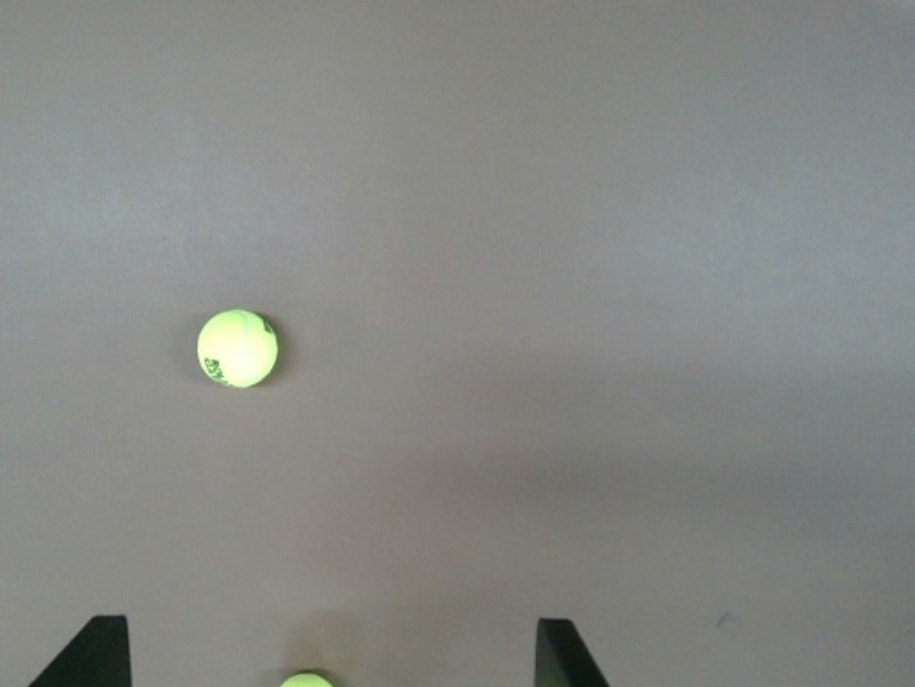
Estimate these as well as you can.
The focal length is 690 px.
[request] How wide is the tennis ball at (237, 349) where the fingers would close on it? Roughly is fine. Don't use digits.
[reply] seven centimetres
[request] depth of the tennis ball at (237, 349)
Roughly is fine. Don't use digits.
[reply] fifty-eight centimetres
